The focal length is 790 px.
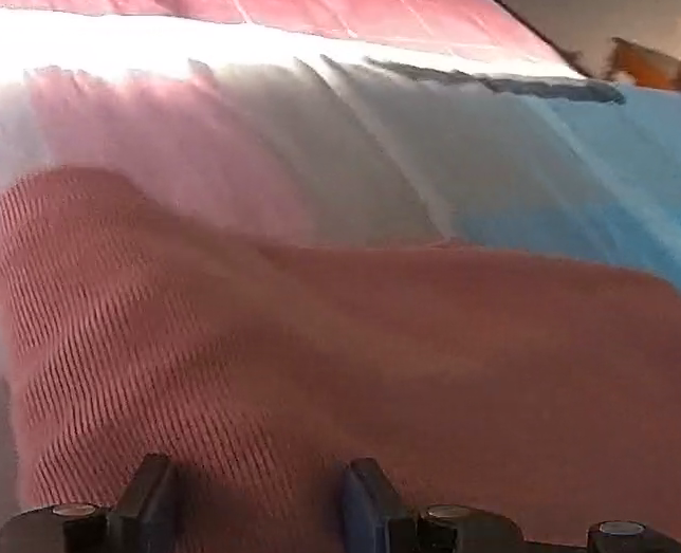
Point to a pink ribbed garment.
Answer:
(370, 358)

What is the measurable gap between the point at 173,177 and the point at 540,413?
0.434 feet

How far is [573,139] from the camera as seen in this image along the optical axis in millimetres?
382

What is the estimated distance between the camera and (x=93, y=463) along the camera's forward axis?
0.401 ft

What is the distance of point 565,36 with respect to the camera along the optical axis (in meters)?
3.021

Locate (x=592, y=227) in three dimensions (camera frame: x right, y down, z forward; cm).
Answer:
(10.6, -2.1, 31.8)

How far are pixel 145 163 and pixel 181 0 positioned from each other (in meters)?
0.759

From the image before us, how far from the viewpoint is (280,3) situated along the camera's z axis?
1012mm

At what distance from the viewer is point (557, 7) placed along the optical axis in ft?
9.983

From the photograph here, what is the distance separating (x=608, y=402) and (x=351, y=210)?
111mm

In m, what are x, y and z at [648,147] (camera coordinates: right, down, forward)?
(0.177, -0.074, 0.423)

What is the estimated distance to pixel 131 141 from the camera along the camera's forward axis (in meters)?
0.245

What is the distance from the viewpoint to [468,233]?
10.87 inches

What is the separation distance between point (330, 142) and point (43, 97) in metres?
0.104

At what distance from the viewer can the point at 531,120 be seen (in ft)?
1.237
